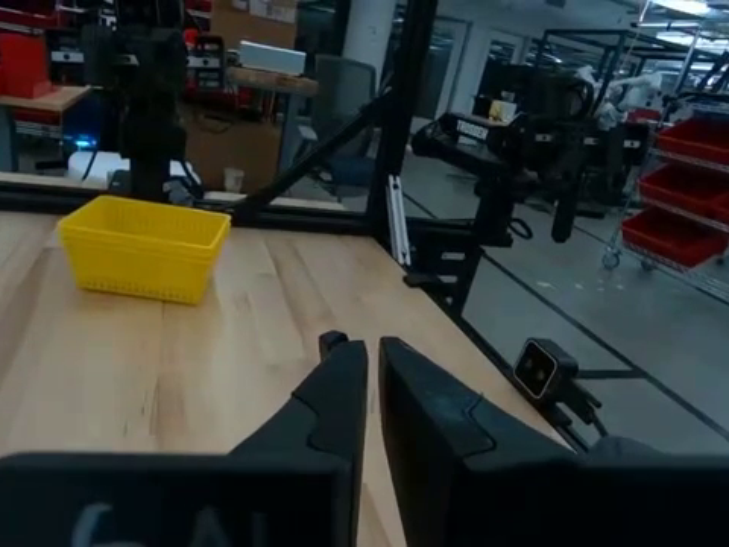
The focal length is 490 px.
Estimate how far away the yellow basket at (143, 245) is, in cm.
46.8
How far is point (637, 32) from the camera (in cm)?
396.4
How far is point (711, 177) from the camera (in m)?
2.994
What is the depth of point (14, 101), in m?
1.845
